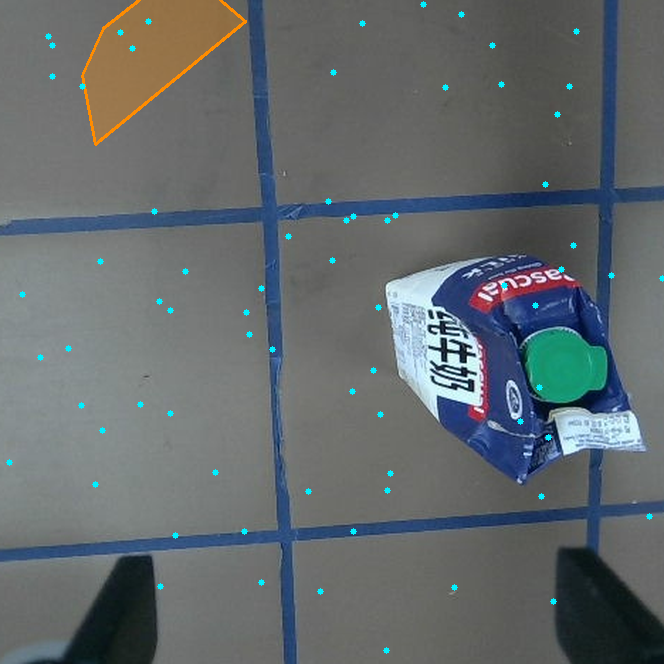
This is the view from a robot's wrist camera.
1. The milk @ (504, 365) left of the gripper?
No.
